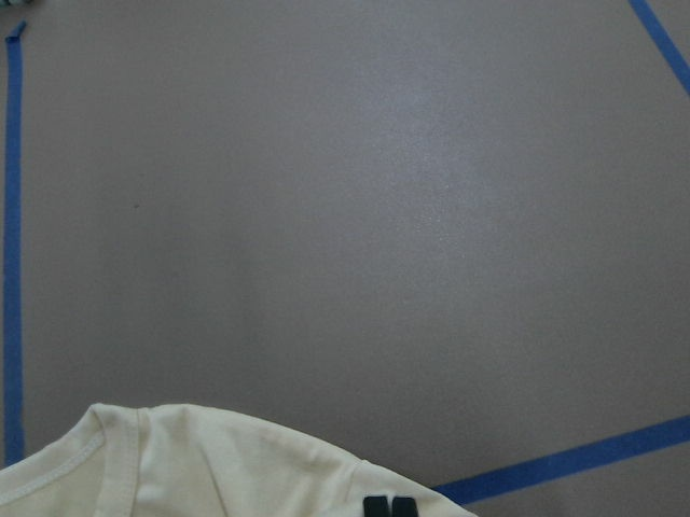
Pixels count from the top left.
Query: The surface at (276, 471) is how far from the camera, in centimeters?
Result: 22.8 centimeters
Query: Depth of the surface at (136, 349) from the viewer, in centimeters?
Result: 25.7 centimeters
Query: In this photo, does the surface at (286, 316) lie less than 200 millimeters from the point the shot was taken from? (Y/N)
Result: N
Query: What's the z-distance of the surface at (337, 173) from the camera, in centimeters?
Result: 28.5 centimeters
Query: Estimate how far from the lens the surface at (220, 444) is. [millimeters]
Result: 233 millimeters
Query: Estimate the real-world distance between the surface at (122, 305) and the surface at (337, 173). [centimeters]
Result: 13.8 centimeters
